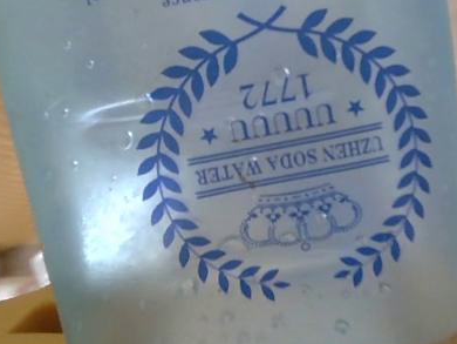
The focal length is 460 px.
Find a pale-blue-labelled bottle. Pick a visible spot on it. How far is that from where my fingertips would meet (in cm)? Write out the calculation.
Where the fingertips would meet: at (288, 275), depth ≈ 9.4 cm
Pale-blue-labelled bottle: at (213, 6), depth ≈ 5.4 cm
Forward = object depth − fingertip depth = 5.4 − 9.4 = -4.0 cm
Right of the fingertips ≈ -0.9 cm
Down from the fingertips ≈ -4.6 cm
Distance = √(forward² + right² + down²) = √((-4.0)² + (-0.9)² + (-4.6)²) = 6.2 cm
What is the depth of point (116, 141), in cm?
5.3
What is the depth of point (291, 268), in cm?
5.3
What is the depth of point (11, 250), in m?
0.297
